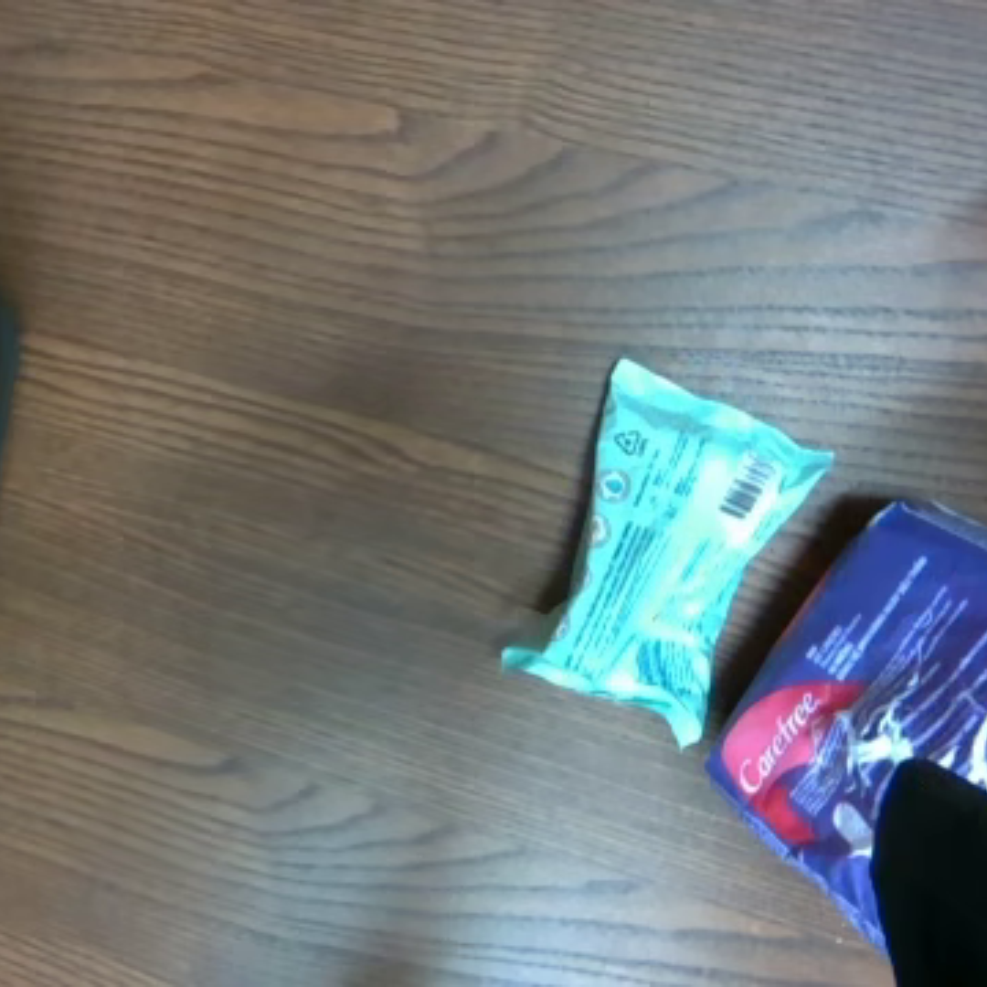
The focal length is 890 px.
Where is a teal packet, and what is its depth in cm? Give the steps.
Location: (705, 478)
Edges: (597, 695), (726, 407)
Size in the image = √((726 - 597)² + (695 - 407)²) = 316 px
True size ≈ 12.0 cm
Depth = focal length × true size / size in the image = 890 × 12.0 / 316 = 33.8 cm
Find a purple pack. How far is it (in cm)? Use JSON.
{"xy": [969, 659], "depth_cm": 25.9}
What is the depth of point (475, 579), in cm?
37.2
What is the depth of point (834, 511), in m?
0.34
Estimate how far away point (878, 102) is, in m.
0.32
